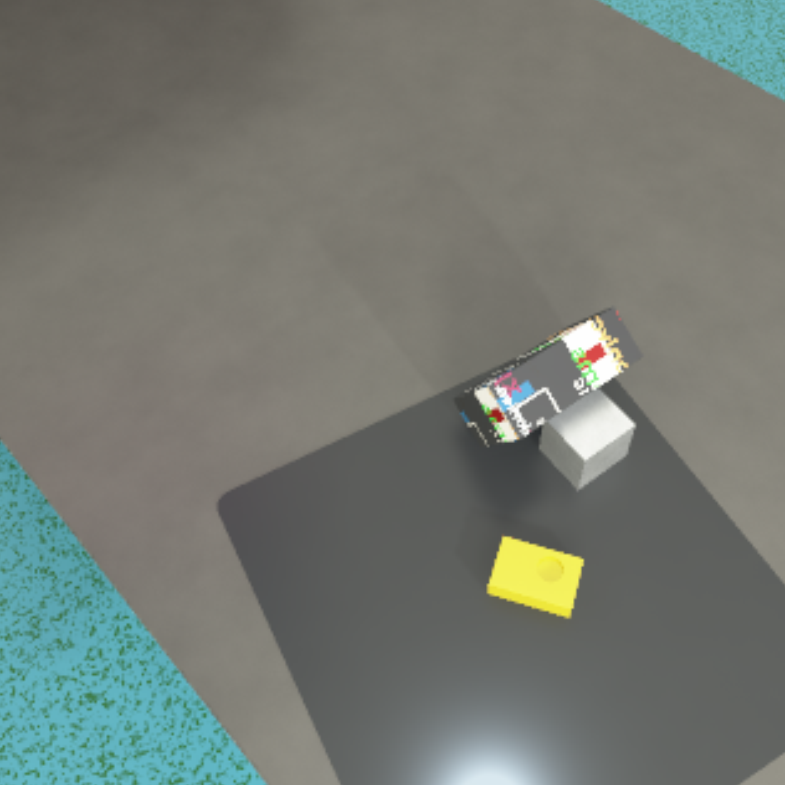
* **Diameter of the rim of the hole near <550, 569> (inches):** 0.8
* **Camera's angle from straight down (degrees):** 34
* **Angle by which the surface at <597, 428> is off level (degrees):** 0
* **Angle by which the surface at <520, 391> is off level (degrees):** 32
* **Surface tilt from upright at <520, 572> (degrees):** 90
